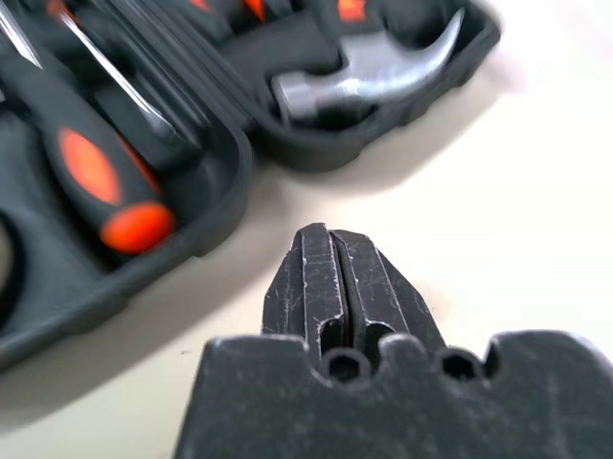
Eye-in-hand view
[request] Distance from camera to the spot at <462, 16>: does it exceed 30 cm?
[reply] No.
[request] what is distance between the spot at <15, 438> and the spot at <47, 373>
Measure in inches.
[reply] Straight line: 0.7 in.
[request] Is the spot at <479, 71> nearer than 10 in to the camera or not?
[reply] Yes.
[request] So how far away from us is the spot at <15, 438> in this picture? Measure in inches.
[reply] Estimated at 4.4 in.
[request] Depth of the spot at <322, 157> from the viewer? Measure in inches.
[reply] 5.8 in from the camera.
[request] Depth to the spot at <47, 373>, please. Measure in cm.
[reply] The depth is 11.9 cm.
